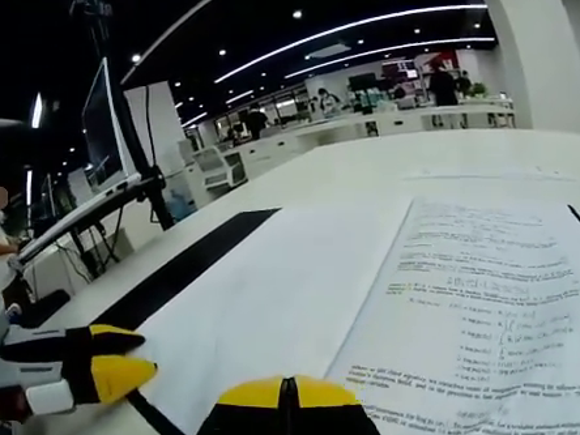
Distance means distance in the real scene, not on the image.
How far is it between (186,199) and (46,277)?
294.1cm

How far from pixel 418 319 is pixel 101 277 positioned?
510 mm

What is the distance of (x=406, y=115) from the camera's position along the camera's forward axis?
2006mm

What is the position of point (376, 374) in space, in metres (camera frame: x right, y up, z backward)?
(0.040, -0.069, -0.104)

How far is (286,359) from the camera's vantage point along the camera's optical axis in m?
0.131

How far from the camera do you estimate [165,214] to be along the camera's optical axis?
0.631 meters

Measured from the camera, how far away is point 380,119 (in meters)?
2.141

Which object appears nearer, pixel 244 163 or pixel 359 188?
pixel 359 188

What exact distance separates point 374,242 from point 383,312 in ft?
0.294

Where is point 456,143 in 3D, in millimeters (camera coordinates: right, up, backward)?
(412, 201, -584)

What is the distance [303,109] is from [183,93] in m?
2.592

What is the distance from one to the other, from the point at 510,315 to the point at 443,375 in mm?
54

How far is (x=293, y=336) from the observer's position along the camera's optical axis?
14.8cm

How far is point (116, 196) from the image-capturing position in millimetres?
410

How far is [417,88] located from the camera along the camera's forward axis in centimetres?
412.7

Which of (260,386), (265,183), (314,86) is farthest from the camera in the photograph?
(314,86)

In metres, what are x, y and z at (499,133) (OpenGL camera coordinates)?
(0.619, 0.279, -0.624)

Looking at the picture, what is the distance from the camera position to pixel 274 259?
257mm

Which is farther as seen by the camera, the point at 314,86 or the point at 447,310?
the point at 314,86

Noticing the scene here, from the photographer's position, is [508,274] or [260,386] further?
[508,274]

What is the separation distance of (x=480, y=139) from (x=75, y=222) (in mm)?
910

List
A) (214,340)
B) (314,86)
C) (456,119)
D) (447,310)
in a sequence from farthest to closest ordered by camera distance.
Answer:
(314,86) → (456,119) → (214,340) → (447,310)

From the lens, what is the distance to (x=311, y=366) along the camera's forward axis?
0.401ft
